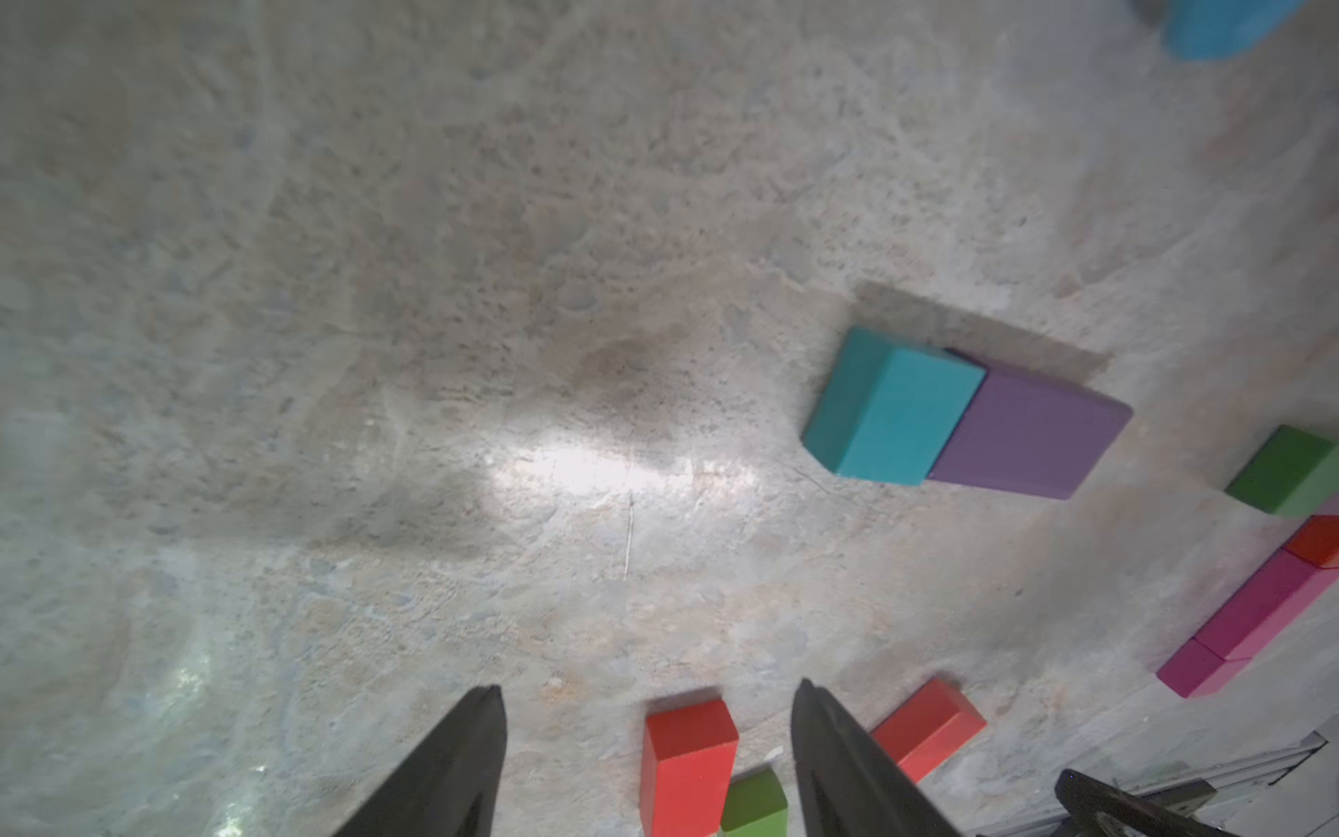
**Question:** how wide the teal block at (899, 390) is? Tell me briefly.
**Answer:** Around 3 cm across.

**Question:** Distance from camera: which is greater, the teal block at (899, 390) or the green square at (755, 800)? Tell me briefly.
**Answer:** The green square is further.

